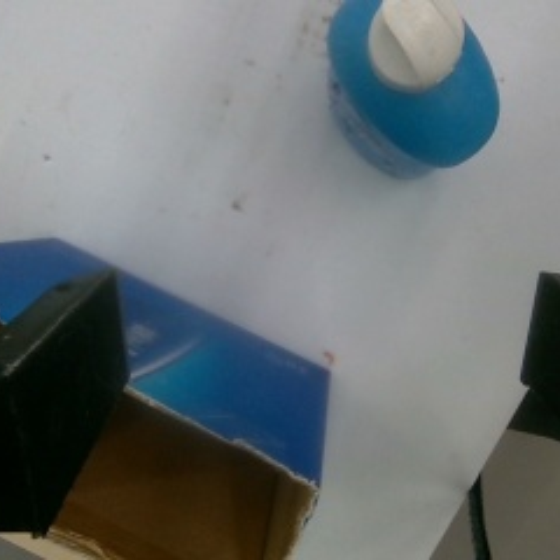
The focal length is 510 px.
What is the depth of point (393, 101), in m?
0.196
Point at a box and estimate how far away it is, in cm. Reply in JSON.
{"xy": [197, 481], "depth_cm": 39.4}
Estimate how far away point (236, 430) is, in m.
0.249
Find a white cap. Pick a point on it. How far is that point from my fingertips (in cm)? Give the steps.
Where the fingertips would meet: pixel (318, 314), depth ≈ 11.4 cm
White cap: pixel (418, 26), depth ≈ 16.6 cm
Forward = object depth - fingertip depth = 16.6 - 11.4 = 5.2 cm
Right of the fingertips ≈ 3.8 cm
Down from the fingertips ≈ -9.1 cm
Straight-line distance = sqrt(forward^2 + right^2 + down^2) = sqrt(5.2^2 + 3.8^2 + (-9.1)^2) = 11.1 cm
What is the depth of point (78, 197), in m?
0.397
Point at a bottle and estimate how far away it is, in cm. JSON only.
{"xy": [414, 92], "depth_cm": 18.6}
